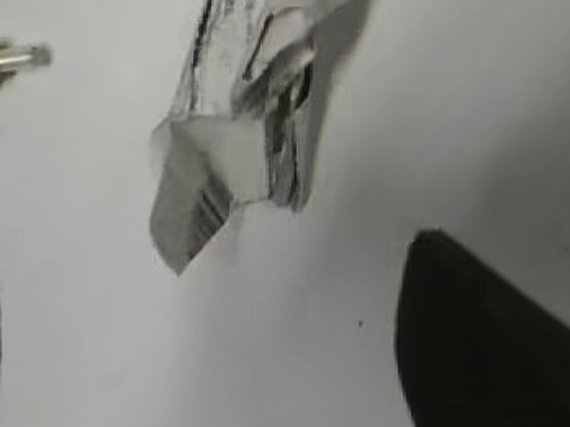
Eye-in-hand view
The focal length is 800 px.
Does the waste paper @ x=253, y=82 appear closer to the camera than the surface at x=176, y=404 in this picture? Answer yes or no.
yes
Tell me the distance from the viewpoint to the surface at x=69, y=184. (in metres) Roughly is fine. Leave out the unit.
0.20
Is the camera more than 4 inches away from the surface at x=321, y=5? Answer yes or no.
yes
